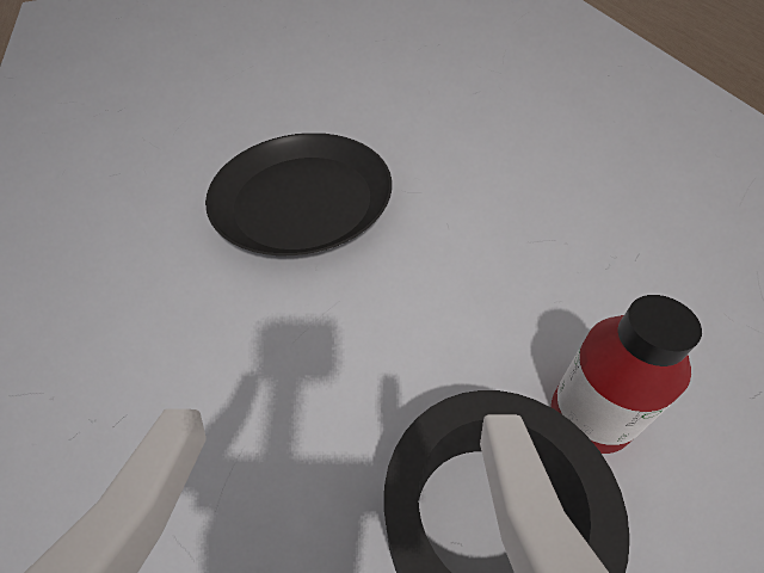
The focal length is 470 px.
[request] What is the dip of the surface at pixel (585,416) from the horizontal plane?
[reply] Around 90°.
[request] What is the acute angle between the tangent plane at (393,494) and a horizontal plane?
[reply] Around 0°.
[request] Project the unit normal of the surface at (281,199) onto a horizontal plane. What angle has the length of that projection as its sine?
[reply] Around 0°.
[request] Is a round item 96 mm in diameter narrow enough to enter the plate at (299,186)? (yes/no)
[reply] Yes.
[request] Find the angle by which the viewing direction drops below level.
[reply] Around 52°.
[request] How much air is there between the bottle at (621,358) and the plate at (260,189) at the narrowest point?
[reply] Around 177 mm.
